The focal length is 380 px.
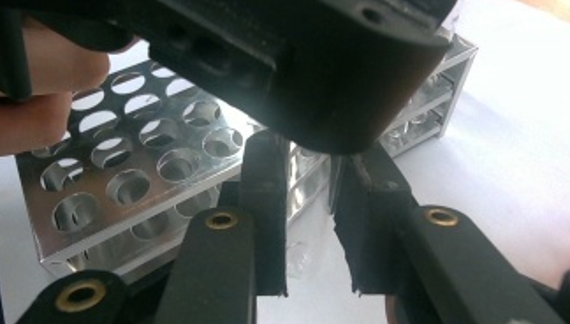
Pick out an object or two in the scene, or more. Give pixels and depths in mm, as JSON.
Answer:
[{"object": "silver metal rack", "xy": [173, 147], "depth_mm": 178}]

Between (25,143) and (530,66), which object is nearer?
(25,143)

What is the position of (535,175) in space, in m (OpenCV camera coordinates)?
(0.163, 0.009, 0.248)

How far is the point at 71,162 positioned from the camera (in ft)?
0.571

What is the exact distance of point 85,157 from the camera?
6.89 inches

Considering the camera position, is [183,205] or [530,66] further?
[530,66]

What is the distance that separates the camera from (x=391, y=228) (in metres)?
0.082

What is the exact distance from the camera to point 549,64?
1.051 feet

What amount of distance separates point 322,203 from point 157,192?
0.295 feet

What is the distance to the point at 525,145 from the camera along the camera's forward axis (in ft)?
0.868

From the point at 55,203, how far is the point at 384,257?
14.2 centimetres

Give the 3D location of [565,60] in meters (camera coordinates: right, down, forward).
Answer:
(0.236, -0.085, 0.323)

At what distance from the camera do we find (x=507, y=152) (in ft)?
0.858

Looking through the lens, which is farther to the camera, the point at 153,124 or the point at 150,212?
the point at 153,124

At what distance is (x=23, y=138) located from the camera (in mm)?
116

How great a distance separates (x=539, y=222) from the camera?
226 mm

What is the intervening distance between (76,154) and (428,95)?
7.87 inches

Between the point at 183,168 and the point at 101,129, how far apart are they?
0.051 meters
